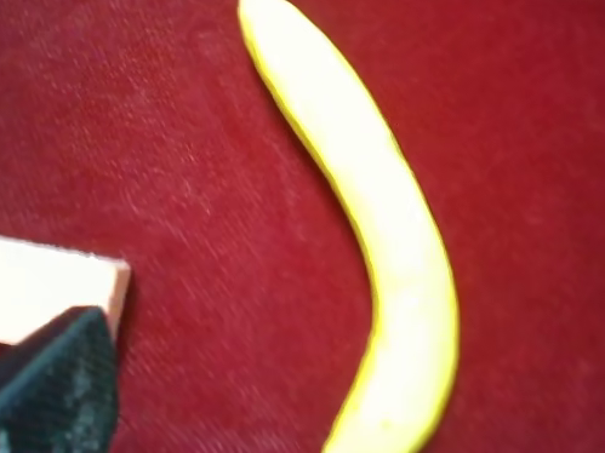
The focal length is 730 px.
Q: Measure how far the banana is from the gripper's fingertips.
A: 16.1 cm.
